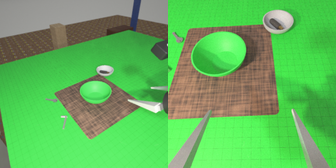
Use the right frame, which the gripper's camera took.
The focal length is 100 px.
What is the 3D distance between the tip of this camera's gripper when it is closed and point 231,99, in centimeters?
10.1

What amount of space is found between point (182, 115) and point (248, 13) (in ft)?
1.109

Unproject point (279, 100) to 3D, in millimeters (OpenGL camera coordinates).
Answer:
(59, -36, -215)

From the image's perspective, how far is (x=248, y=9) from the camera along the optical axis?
0.339m

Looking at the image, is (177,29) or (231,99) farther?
(177,29)

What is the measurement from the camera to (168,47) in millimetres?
305

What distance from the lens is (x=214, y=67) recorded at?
0.848ft

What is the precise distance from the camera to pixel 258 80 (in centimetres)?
23.7

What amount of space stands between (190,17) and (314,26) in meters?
0.385

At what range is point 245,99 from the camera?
0.733 feet

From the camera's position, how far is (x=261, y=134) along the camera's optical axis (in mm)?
194

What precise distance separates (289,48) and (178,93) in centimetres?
28.7

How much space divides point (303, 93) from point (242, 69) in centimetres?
15.0

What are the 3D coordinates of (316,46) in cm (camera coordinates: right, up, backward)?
(17.0, 9.8, -25.8)

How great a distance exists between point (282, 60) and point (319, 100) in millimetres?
123

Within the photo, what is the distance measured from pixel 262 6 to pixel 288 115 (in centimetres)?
35.3

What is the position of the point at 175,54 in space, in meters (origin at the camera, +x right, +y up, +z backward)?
(-0.202, 0.078, -0.292)

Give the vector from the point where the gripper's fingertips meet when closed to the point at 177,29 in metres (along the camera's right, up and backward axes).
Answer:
(-0.225, 0.199, -0.195)

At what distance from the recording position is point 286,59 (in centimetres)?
25.3

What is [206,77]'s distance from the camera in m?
0.255

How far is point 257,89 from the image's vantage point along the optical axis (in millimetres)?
229
